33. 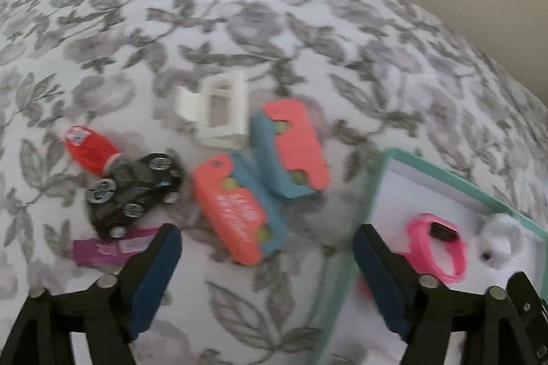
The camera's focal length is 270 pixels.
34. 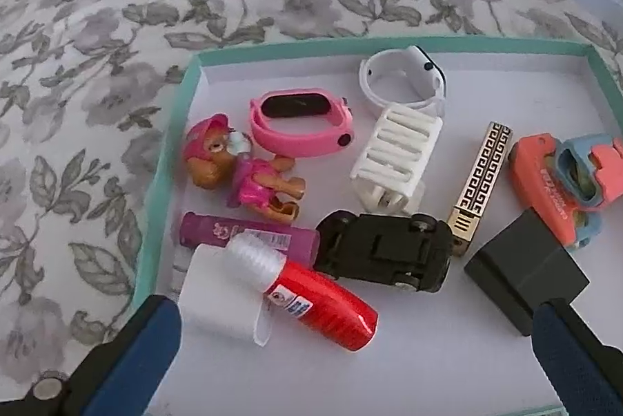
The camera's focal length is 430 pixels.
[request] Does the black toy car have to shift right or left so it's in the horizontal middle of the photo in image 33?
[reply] Right
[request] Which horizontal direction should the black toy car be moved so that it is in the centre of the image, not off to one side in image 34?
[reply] Left
